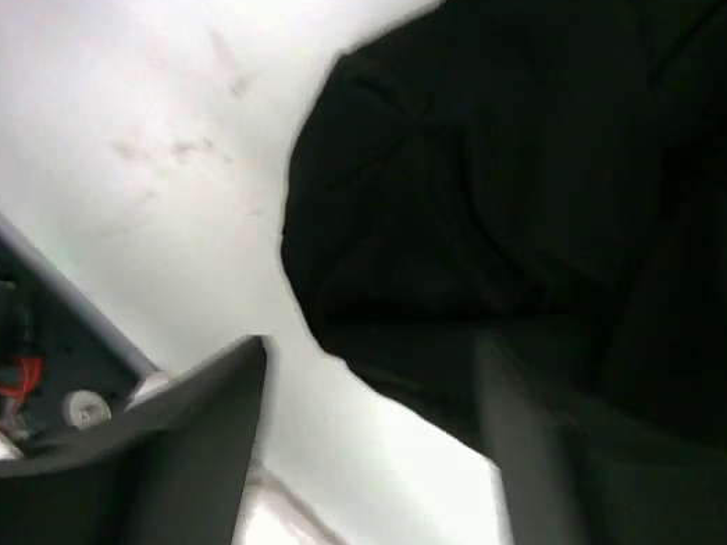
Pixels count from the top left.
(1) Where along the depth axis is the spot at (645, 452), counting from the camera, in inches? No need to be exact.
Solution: 3
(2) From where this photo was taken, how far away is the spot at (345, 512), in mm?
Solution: 311
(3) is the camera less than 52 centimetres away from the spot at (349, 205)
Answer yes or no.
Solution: Yes.
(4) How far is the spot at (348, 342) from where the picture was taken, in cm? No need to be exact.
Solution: 22
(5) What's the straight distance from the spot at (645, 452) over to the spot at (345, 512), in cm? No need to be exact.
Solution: 27
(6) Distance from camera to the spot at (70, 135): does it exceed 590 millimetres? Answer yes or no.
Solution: No.
